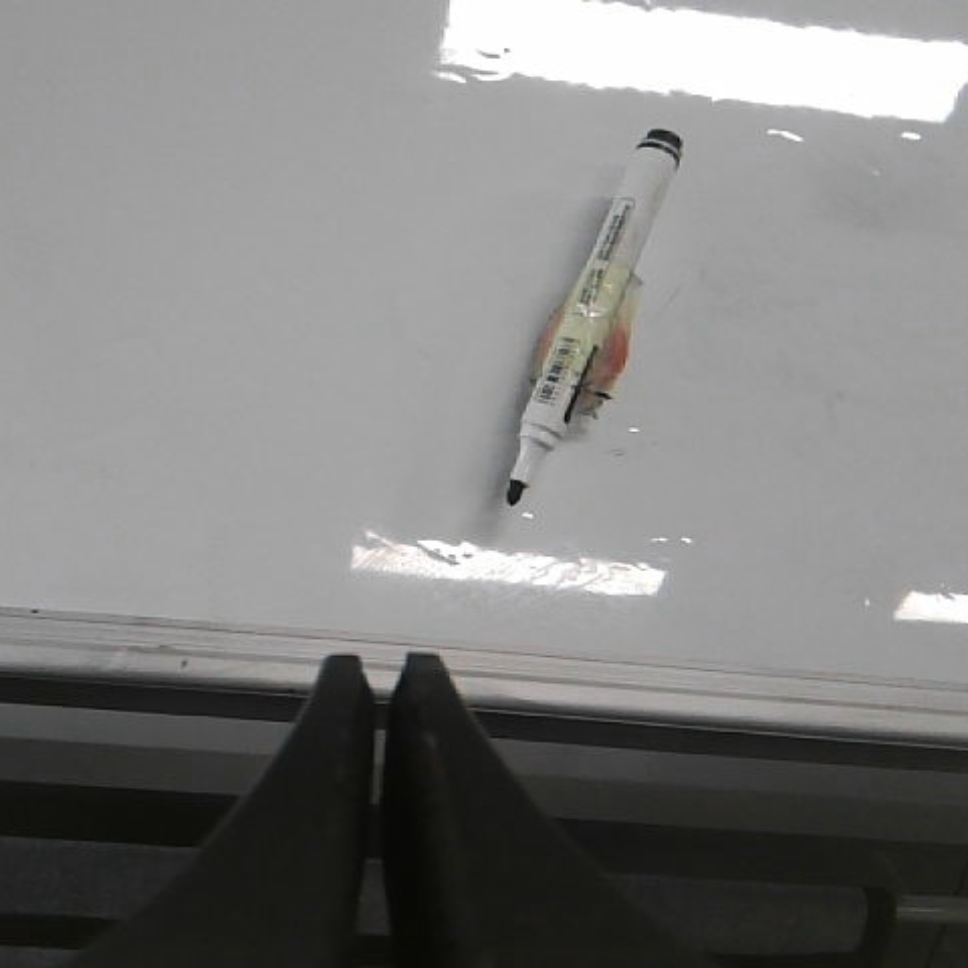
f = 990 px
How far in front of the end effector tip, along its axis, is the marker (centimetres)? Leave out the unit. 22.0
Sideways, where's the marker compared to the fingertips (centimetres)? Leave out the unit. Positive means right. 7.3
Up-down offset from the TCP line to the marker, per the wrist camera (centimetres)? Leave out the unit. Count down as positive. -0.3
